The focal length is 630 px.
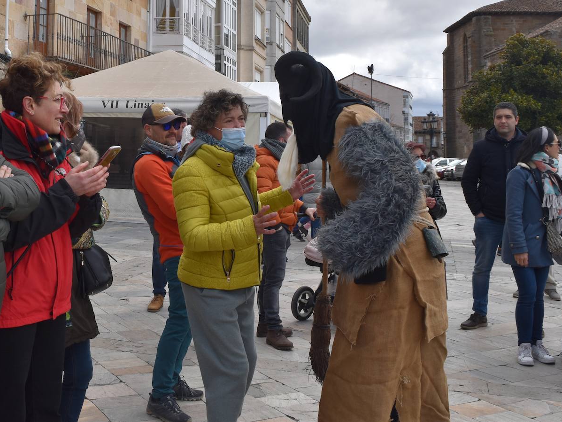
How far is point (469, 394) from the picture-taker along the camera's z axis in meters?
4.57

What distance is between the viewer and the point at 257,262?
10.7 ft

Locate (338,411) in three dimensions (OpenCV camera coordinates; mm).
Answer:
(242, 837, 2649)

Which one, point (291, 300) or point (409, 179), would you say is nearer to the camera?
point (409, 179)

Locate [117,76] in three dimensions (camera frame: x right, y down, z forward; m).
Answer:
(-3.47, -2.85, 13.52)

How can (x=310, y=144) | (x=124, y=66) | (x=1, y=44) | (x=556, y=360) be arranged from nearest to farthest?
1. (x=310, y=144)
2. (x=556, y=360)
3. (x=124, y=66)
4. (x=1, y=44)

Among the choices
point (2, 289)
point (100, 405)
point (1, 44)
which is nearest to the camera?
point (2, 289)

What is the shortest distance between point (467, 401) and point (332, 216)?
2.20 metres

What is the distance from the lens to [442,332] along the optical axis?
9.12 feet

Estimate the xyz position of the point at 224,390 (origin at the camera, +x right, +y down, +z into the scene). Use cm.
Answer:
(-27, 86, 305)

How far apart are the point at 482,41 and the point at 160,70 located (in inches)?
2224

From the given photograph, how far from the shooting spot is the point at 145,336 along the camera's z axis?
5784 millimetres

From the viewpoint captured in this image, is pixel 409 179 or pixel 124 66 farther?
pixel 124 66

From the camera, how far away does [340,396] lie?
2649 mm

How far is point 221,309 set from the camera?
3.08m

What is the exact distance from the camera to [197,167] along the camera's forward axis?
3.15 meters

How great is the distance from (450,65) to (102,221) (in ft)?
232

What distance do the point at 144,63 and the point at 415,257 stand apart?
1198cm

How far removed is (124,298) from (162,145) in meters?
3.31

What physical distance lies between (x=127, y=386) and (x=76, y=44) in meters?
20.5

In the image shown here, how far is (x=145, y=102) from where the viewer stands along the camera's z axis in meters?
12.5

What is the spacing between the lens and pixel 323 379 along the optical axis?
9.48 ft

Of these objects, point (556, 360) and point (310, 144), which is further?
point (556, 360)
